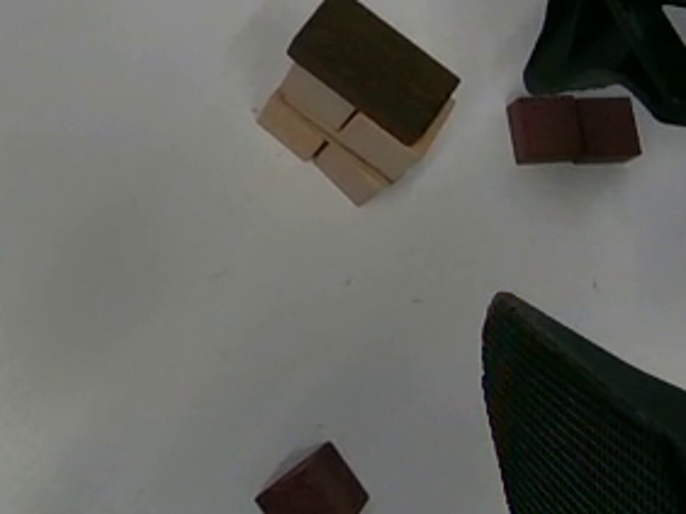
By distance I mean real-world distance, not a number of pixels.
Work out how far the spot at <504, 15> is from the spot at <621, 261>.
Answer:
Best guess: 13.3 centimeters.
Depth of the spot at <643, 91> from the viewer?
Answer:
The camera is 32.3 centimeters from the spot at <643, 91>.
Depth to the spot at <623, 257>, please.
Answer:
Roughly 47.1 centimeters from the viewpoint.
